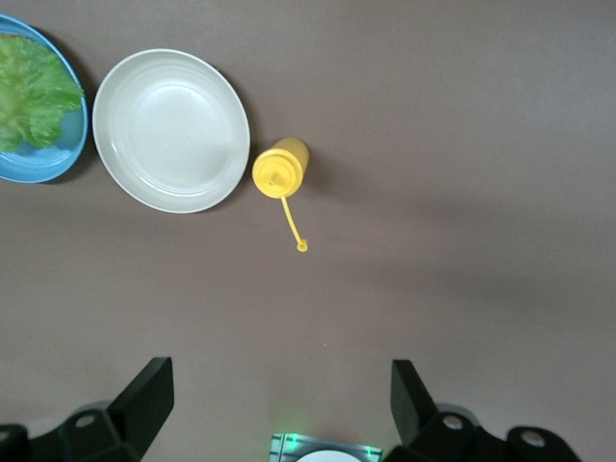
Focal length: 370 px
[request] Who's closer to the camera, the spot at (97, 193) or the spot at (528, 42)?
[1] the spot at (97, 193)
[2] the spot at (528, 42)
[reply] [2] the spot at (528, 42)
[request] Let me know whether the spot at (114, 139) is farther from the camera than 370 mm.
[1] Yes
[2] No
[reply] [1] Yes
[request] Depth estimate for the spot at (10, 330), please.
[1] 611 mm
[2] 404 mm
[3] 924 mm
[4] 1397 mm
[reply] [1] 611 mm
